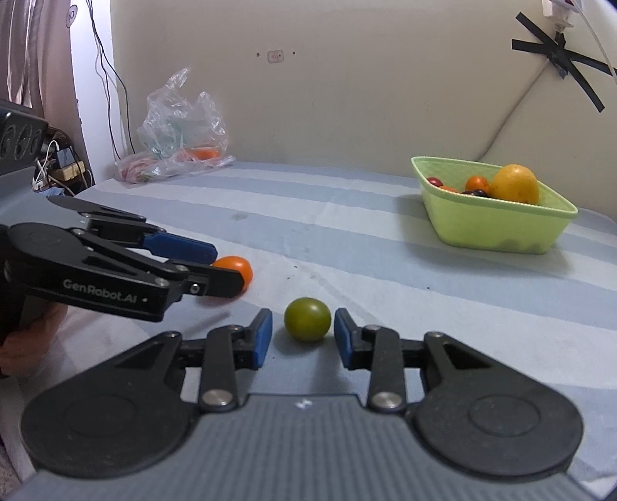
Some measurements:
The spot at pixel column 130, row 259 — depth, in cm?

11.8 centimetres.

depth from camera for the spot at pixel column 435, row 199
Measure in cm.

22.5 centimetres.

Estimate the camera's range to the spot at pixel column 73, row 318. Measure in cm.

17.8 centimetres.

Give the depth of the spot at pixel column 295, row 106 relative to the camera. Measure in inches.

19.2 inches.

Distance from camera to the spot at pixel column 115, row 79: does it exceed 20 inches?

Yes.

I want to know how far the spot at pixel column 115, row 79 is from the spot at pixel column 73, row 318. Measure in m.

0.830 metres.

